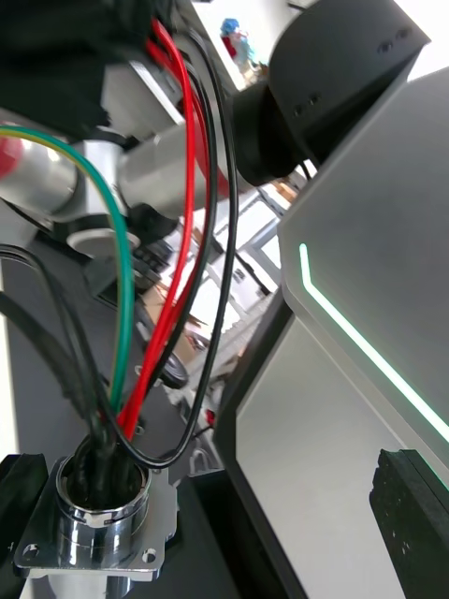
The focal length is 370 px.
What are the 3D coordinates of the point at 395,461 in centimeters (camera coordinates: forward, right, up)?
(9.5, 4.6, -4.3)

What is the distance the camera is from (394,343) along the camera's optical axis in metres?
0.149

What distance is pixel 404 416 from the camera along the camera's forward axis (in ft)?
0.470

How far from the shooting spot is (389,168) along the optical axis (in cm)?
16.2

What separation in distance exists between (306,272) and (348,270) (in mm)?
21

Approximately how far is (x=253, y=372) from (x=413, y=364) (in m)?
0.094

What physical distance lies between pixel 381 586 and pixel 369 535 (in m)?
0.019

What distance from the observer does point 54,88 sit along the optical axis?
0.498 feet

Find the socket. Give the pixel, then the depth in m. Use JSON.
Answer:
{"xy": [94, 524], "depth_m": 0.096}

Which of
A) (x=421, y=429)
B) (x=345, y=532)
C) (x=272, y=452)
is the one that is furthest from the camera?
(x=272, y=452)

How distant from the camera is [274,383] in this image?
0.670 ft

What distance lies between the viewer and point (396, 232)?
15.6 cm

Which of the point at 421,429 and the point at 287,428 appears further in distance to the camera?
the point at 287,428

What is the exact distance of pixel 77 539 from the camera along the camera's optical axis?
0.310ft

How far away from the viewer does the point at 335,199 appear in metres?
0.176

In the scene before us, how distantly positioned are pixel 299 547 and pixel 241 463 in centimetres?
5.1

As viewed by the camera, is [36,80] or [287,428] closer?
[36,80]

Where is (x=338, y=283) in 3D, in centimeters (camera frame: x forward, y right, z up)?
(17.2, 5.5, 0.7)
